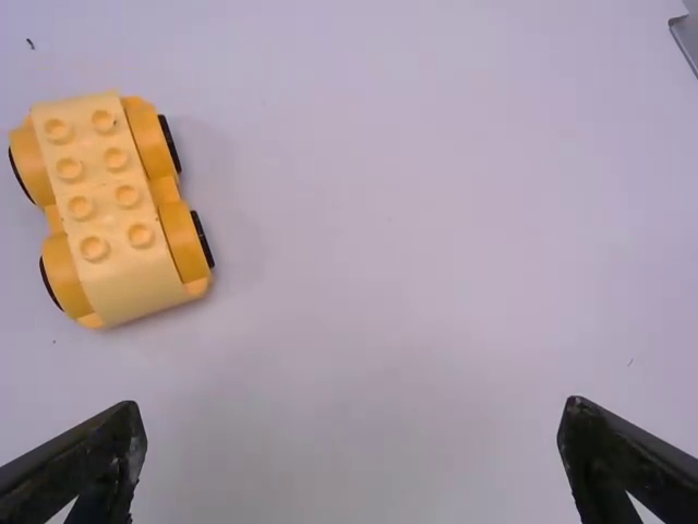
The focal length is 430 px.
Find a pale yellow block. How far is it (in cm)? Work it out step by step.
Pixel: (124, 264)
Edges: (68, 99), (143, 314)
Span in pixels = √((143 − 68)² + (314 − 99)²) = 228 px
Physical span ≈ 8.7 cm
Distance = focal length × physical span / span in pixels = 430 × 8.7 / 228 = 16.4 cm
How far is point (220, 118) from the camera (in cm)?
21.6
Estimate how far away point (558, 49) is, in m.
0.28
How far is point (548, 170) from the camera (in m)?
0.26
